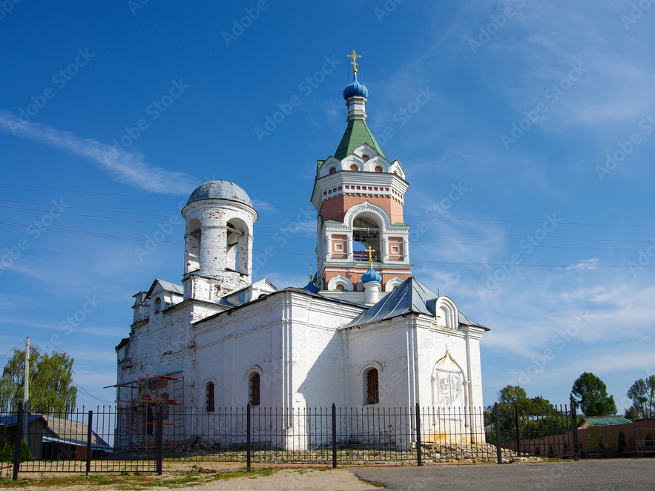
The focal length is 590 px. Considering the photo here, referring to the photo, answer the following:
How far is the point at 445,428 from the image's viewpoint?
16.7m

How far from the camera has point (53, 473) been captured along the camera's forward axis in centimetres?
1213

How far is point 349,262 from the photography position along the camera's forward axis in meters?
24.1

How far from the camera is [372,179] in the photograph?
82.2 ft

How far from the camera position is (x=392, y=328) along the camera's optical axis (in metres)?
17.7

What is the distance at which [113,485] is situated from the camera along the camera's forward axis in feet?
32.7

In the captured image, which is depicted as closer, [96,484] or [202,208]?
[96,484]

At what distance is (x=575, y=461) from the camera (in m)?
13.6

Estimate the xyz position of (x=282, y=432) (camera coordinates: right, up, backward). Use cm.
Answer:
(-129, -542, -1713)

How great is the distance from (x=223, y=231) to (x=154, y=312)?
4263 mm

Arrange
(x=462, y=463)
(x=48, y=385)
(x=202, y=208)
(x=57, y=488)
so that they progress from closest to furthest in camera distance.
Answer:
(x=57, y=488), (x=462, y=463), (x=202, y=208), (x=48, y=385)

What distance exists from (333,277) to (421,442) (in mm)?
9119

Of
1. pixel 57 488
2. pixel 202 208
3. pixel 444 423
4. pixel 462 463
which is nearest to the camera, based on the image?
pixel 57 488

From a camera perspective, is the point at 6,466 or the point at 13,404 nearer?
the point at 6,466

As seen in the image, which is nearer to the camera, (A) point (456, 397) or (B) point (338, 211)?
(A) point (456, 397)

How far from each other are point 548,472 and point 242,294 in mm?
13745

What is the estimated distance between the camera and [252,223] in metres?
24.9

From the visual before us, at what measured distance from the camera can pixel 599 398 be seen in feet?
177

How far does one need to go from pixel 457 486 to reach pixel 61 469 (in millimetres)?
10088

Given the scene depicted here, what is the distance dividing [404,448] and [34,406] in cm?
1927

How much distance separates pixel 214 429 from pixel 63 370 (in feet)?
45.8

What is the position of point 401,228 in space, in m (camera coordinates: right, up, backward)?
(3.12, 0.73, -24.64)

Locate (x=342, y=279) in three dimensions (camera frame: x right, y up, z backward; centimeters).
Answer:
(61, -141, -2396)
